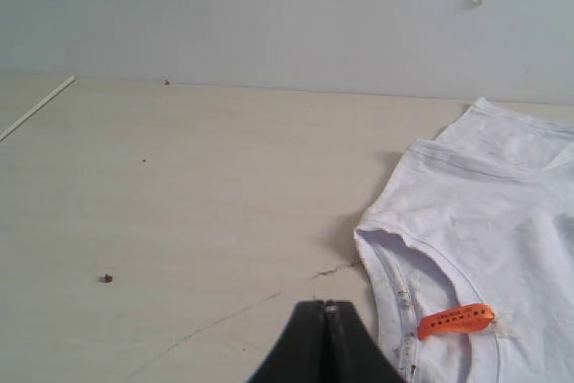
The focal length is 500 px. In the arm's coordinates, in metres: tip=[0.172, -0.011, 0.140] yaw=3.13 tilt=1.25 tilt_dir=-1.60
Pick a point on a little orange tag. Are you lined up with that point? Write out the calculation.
Little orange tag: at (457, 319)
Spot straight below the gripper: below the image
Error right in the image: about 0.093 m
Error up in the image: about 0.134 m
Image right, in the arm's axes = (cos(yaw), sin(yaw)) = (cos(3.13), sin(3.13)) = (-1.000, 0.012)
Image up, in the arm's axes = (-sin(yaw), cos(yaw)) = (-0.012, -1.000)
Move = error right * image right + error up * image up = 0.093 * (-1.000, 0.012) + 0.134 * (-0.012, -1.000) = (-0.095, -0.133) m
New position = tip + move = (0.172, -0.011) + (-0.095, -0.133) = (0.077, -0.144) m
Distance to move = sqrt((-0.095)^2 + (-0.133)^2) = 0.163 m
Lined up (within 0.02 m)? 0.163 >= 0.02, so no
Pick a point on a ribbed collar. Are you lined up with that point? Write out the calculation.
Ribbed collar: at (376, 277)
Spot straight below the gripper: below the image
Error right in the image: about 0.048 m
Error up in the image: about 0.190 m
Image right, in the arm's axes = (cos(yaw), sin(yaw)) = (cos(3.13), sin(3.13)) = (-1.000, 0.012)
Image up, in the arm's axes = (-sin(yaw), cos(yaw)) = (-0.012, -1.000)
Move = error right * image right + error up * image up = 0.048 * (-1.000, 0.012) + 0.190 * (-0.012, -1.000) = (-0.050, -0.189) m
New position = tip + move = (0.172, -0.011) + (-0.050, -0.189) = (0.122, -0.200) m
Distance to move = sqrt((-0.050)^2 + (-0.189)^2) = 0.196 m
Lined up (within 0.02 m)? 0.196 >= 0.02, so no
